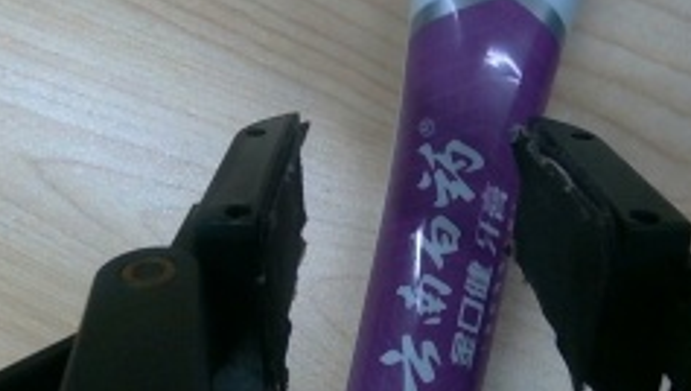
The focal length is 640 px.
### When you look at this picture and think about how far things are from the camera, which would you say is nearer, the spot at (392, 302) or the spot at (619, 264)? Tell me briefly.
That would be the spot at (619, 264).

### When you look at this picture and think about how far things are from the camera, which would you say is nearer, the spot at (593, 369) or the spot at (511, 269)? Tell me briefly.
That would be the spot at (593, 369).

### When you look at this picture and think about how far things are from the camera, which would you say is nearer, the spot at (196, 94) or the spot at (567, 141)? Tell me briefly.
That would be the spot at (567, 141).

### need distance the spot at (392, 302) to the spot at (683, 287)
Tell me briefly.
About 6.4 cm, straight-line.

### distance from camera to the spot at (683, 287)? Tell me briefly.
Somewhere near 7.3 cm.

